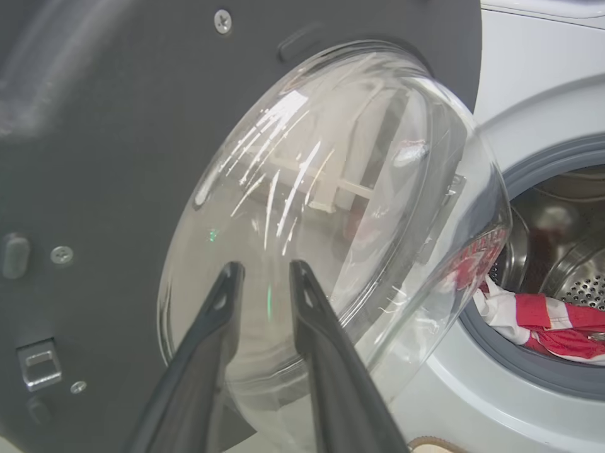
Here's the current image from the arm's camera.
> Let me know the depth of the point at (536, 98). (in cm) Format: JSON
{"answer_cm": 33.1}
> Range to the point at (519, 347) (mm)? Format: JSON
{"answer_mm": 445}
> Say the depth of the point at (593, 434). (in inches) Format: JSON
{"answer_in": 15.7}
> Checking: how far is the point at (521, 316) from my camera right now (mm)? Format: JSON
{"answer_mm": 438}
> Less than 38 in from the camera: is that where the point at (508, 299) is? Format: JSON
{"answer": true}
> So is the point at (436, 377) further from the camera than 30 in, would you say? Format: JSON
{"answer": false}
